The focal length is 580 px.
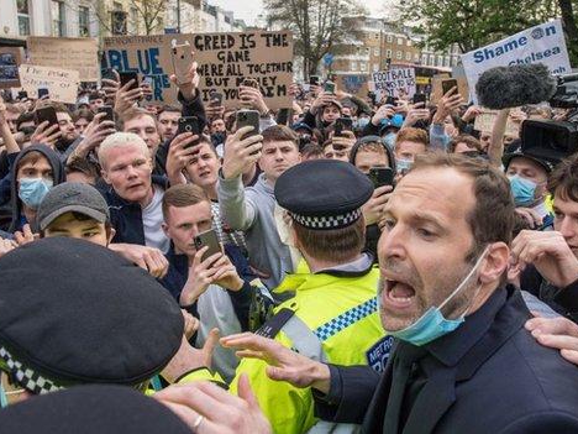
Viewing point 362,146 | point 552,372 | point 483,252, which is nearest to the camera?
point 552,372

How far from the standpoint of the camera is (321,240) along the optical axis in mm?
2369

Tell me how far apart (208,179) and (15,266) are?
350 cm

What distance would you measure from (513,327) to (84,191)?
2221mm

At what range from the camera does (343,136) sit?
18.9 feet

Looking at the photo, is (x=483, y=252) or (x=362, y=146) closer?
(x=483, y=252)

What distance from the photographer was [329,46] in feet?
178

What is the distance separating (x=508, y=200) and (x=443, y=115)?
14.8 feet

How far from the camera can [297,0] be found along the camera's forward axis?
51845 millimetres

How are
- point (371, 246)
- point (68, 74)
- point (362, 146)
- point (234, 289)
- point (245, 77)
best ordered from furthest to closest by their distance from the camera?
point (68, 74) → point (245, 77) → point (362, 146) → point (371, 246) → point (234, 289)

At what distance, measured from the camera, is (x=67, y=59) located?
12248mm

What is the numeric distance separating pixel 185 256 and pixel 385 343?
1.70 m

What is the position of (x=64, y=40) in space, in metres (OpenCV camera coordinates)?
(-4.64, -3.65, 12.08)

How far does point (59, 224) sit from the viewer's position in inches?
117

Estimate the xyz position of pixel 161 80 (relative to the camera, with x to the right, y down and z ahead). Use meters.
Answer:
(-1.62, -1.72, 7.40)

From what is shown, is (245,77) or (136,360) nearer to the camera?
(136,360)

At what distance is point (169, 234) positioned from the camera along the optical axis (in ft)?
11.7

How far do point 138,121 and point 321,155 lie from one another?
1814 millimetres

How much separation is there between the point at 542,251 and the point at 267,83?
5.85m

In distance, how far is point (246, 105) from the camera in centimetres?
668

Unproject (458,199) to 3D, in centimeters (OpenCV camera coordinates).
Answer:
(50, -5, 171)

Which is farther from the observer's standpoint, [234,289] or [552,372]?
[234,289]

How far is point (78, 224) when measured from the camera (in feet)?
9.80
